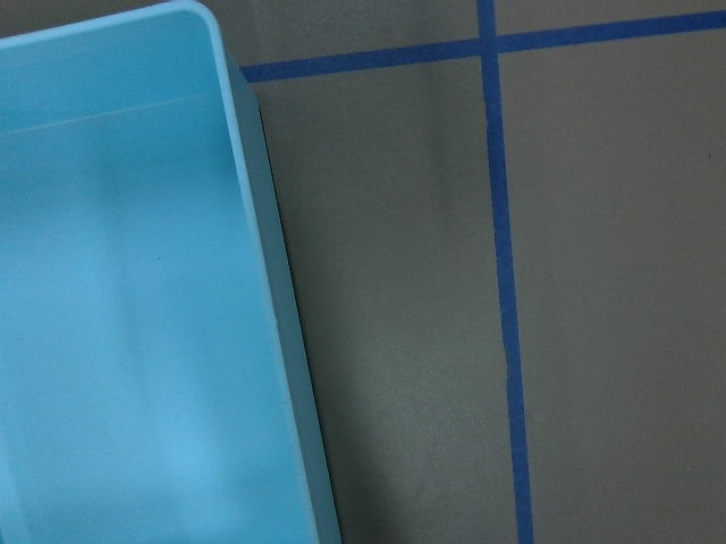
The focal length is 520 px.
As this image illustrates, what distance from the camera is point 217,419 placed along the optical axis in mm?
335

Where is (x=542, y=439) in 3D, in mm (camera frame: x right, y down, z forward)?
(115, 108, 335)

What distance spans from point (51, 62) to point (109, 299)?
0.479ft

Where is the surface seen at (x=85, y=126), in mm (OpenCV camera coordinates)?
(-168, -87, 316)

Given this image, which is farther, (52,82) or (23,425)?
(23,425)

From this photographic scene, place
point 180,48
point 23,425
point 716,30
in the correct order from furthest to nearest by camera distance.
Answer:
point 23,425 → point 716,30 → point 180,48

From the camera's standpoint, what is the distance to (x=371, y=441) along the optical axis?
13.29 inches

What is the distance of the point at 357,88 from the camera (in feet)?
1.02

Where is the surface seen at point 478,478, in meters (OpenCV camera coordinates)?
(0.074, 0.135, 0.339)

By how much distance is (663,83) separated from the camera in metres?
0.31

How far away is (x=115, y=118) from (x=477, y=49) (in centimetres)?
22.0

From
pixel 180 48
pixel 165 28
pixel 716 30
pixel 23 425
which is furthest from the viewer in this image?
pixel 23 425

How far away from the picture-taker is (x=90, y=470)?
1.116 ft

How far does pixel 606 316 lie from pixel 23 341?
1.205 ft

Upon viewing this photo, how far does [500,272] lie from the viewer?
0.32m

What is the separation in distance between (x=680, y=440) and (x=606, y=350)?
0.254ft

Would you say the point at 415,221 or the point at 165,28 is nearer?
the point at 165,28

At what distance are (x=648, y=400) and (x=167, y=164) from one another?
33.4 cm

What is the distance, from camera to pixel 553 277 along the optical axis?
0.32 m

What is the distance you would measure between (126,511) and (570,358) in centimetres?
30.4

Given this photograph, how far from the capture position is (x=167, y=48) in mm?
242

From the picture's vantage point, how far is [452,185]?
31.8 cm
